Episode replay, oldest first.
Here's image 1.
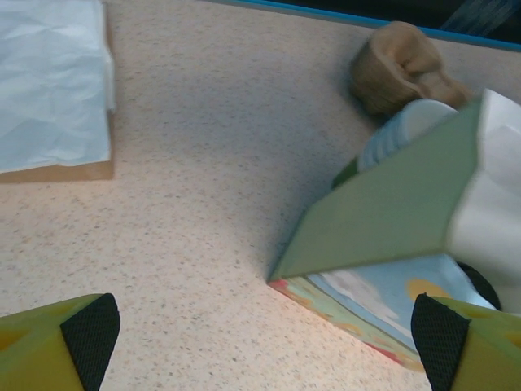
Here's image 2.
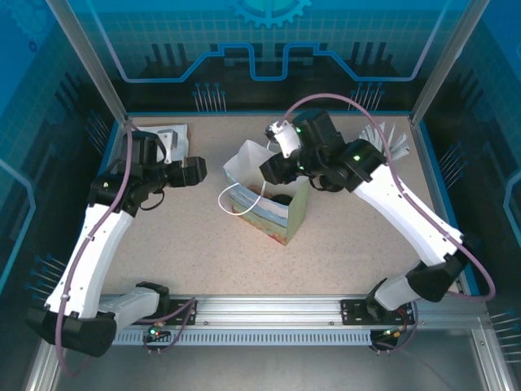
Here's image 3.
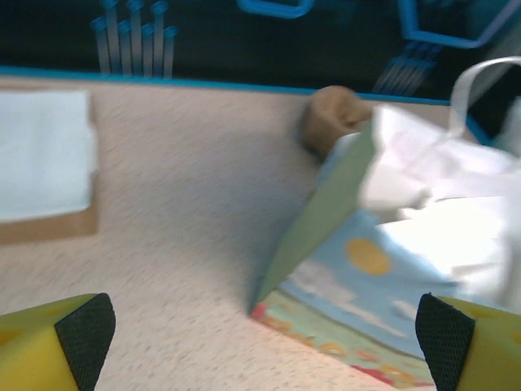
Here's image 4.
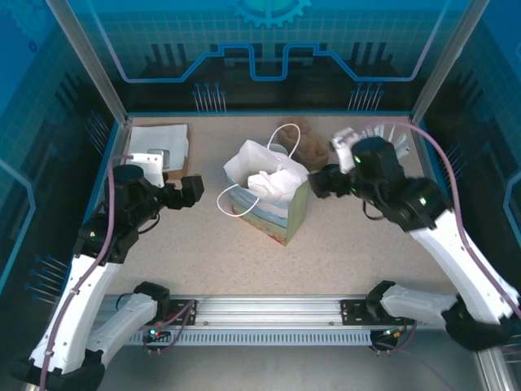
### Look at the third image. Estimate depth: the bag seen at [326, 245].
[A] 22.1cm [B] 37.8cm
A

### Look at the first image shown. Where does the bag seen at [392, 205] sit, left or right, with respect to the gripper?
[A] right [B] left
A

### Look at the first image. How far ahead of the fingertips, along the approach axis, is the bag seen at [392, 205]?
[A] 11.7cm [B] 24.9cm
A

